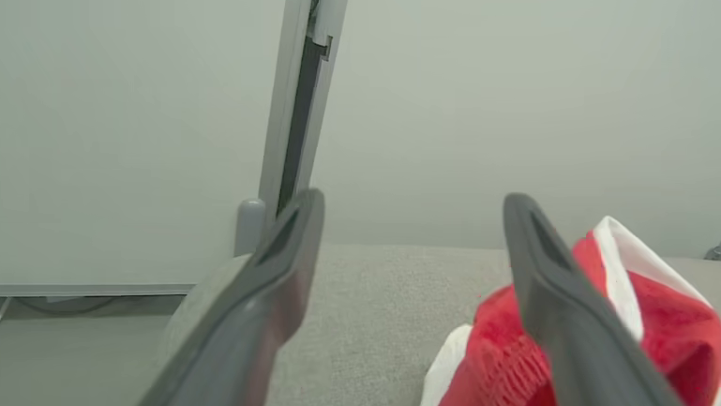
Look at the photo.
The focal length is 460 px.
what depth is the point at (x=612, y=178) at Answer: 86.4 centimetres.
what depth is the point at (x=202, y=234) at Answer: 72.5 centimetres.
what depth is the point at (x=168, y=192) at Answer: 67.9 centimetres.
